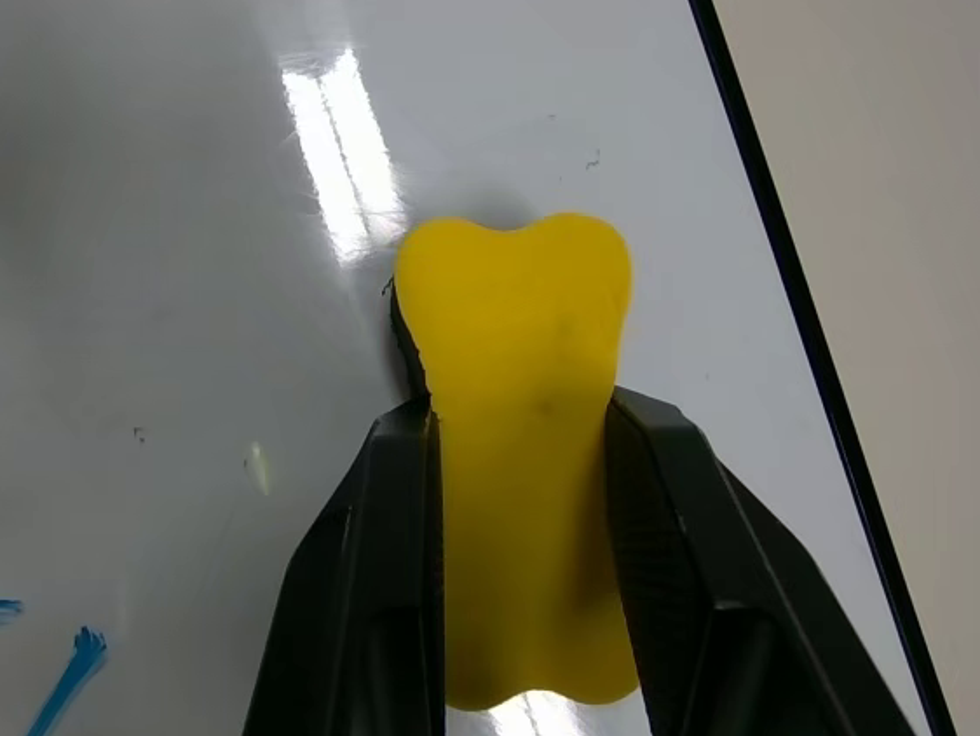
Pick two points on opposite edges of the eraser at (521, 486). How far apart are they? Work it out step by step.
True size: about 6.0 cm
Edge pixels: (510, 231), (530, 689)
Apparent size = sqrt((530 - 510)^2 + (689 - 231)^2) = 458 px
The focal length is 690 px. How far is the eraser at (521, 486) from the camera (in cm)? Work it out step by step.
Depth = focal length * true size / apparent size = 690 * 6.0 / 458 = 9.0 cm
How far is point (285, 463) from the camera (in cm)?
11.3
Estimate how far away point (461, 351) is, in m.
0.089
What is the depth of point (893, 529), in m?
0.130
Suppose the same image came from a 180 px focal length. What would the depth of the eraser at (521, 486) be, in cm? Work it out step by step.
Depth = focal length * true size / apparent size = 180 * 6.0 / 458 = 2.4 cm
